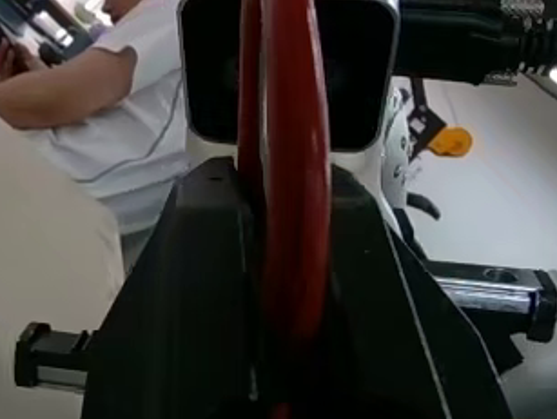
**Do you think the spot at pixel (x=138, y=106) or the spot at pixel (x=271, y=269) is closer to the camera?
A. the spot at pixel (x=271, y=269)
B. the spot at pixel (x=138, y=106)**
A

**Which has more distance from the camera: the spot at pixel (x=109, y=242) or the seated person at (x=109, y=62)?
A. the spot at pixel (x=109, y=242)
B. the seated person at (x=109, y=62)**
B

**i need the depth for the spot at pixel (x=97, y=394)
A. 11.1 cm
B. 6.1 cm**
B

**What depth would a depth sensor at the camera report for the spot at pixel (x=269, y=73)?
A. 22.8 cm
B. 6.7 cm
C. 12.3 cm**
B

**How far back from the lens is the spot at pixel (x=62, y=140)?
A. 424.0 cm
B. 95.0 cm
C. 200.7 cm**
B

